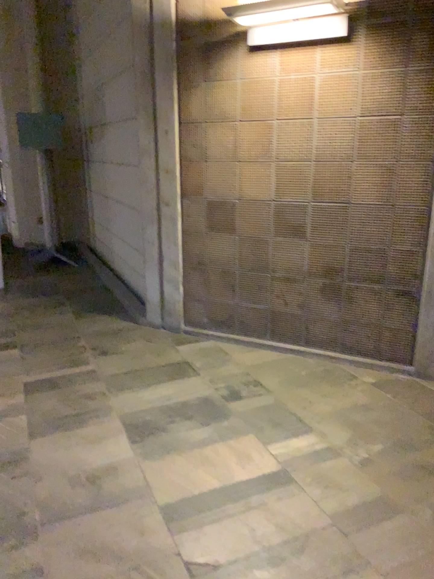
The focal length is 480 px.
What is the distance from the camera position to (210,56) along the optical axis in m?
3.15

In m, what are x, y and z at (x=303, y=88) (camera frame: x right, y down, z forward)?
(0.53, -1.19, 2.94)

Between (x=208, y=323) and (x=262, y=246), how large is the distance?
2.52ft

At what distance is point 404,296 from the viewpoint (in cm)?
298

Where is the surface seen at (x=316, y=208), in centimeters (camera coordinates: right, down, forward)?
(64, -48, 309)

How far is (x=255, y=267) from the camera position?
3.38 meters

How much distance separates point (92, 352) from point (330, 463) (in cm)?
187

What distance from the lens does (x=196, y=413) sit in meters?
2.64

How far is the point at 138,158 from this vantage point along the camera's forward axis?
14.3 ft

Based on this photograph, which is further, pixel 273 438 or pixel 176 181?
pixel 176 181

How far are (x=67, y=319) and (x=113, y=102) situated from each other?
7.08ft

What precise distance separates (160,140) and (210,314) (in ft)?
4.33

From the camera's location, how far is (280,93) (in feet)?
9.88

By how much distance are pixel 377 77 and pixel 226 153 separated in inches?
41.2

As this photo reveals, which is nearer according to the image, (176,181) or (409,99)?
(409,99)

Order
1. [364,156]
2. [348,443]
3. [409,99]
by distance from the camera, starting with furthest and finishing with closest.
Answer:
[364,156] > [409,99] > [348,443]

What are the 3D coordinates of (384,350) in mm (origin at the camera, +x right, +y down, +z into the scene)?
(1093, 438, 3127)

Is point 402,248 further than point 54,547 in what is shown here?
Yes

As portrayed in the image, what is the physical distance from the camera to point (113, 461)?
2.24 meters

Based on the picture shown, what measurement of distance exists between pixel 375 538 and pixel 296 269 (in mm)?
1795

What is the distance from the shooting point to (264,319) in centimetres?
346

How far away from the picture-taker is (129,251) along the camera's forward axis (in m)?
4.74

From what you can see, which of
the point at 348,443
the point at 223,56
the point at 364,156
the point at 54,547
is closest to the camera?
the point at 54,547
